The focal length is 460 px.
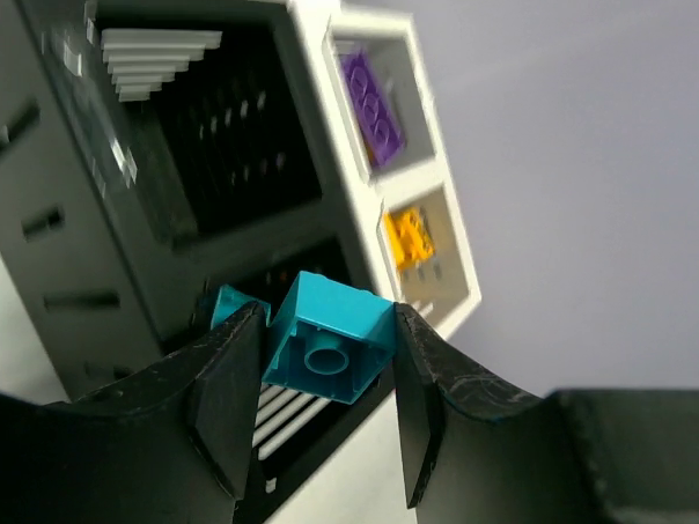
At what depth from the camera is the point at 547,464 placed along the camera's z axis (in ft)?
0.134

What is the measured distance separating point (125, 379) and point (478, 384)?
0.065 m

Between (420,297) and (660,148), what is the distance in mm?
254

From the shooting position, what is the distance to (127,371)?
0.536 feet

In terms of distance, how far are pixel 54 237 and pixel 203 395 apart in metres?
0.114

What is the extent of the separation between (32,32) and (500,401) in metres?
0.146

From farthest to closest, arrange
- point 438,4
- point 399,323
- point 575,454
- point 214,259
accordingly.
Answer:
point 438,4
point 214,259
point 399,323
point 575,454

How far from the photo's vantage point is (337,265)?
8.25 inches

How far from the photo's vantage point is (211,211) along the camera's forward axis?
255 millimetres

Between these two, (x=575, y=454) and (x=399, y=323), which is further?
(x=399, y=323)

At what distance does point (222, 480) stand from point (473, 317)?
48.4 centimetres

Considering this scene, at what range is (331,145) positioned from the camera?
20.8 centimetres

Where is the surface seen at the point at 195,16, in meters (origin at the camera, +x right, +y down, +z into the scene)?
(-0.055, -0.087, 0.159)

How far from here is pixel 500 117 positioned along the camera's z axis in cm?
44.6

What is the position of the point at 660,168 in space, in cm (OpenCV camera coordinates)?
(26.7, -8.1, 38.9)

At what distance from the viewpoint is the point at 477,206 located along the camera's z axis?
1.616 feet

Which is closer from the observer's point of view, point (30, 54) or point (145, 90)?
point (30, 54)

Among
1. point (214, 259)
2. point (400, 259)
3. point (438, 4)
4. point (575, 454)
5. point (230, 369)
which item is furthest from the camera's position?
point (438, 4)

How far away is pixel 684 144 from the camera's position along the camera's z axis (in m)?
0.374

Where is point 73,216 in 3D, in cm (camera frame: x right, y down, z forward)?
(-8.8, -1.4, 14.3)

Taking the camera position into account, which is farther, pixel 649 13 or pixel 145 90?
pixel 649 13

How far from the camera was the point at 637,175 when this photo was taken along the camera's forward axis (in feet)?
1.314

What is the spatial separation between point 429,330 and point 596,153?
377 mm
